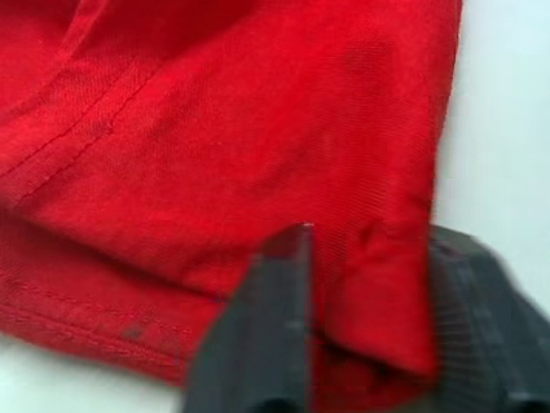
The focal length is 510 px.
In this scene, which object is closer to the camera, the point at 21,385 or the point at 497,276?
the point at 497,276

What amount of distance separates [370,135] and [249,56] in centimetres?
3.8

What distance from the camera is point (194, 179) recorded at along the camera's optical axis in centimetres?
10.5

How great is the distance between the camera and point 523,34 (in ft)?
0.386

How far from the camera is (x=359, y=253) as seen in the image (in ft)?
0.290

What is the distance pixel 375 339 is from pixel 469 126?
55mm

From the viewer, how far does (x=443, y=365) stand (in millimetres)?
75

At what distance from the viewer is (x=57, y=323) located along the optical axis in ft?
0.313

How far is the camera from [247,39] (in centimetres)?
12.1

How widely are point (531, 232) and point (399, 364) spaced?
0.043 metres

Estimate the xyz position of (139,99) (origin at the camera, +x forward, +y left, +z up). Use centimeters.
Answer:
(11.3, 3.0, 2.4)

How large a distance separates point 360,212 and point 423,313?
0.021 meters

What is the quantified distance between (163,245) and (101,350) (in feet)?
0.070

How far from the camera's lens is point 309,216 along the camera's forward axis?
0.316ft

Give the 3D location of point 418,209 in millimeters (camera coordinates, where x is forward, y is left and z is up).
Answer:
(88, -25, 0)

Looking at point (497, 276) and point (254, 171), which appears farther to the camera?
point (254, 171)

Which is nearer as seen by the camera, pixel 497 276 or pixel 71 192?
pixel 497 276

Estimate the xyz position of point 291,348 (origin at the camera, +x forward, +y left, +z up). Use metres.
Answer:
(0.062, -0.002, -0.017)

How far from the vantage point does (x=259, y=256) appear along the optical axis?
0.081 m

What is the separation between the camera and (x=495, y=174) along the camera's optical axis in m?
0.104
